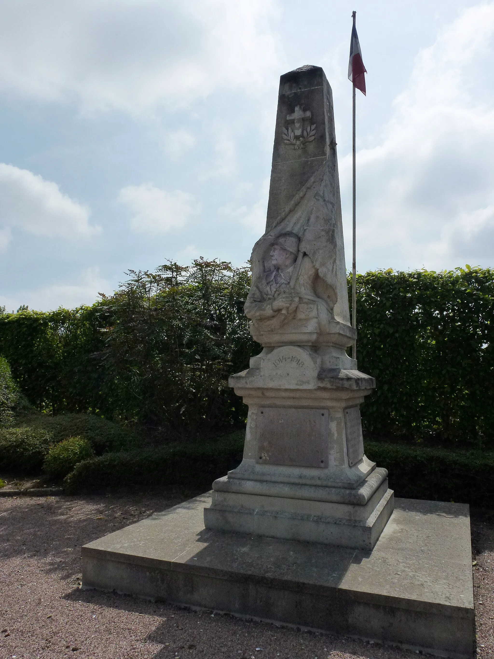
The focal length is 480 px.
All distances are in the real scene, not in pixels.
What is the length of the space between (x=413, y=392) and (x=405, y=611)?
15.6 ft

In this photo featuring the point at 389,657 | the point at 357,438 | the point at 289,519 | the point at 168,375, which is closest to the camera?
the point at 389,657

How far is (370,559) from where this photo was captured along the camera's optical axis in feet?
11.1

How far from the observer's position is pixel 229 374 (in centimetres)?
814

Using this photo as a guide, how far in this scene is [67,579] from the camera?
155 inches

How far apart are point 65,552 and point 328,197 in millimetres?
4240

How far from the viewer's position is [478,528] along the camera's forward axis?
16.9 feet

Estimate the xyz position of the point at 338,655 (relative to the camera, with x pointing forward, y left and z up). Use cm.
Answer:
(270, -51, -183)

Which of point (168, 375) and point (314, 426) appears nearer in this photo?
point (314, 426)

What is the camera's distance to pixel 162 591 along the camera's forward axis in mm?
3408

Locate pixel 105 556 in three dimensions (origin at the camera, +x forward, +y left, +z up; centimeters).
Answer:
(363, 107, -172)

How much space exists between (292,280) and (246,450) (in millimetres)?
1556

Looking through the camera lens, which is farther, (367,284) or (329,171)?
(367,284)

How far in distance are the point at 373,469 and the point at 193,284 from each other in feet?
15.2

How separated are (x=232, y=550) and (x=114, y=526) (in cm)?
246

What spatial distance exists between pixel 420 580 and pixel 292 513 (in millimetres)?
1060

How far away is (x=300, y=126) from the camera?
4594mm

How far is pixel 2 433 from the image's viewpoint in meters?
8.28

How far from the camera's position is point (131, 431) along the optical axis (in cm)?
844

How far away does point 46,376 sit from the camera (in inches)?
450

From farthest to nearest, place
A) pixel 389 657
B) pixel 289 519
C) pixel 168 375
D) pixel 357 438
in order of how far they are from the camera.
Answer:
pixel 168 375, pixel 357 438, pixel 289 519, pixel 389 657

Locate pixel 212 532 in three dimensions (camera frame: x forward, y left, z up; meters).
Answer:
(3.96, 0.29, -1.68)

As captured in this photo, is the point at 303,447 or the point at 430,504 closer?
the point at 303,447
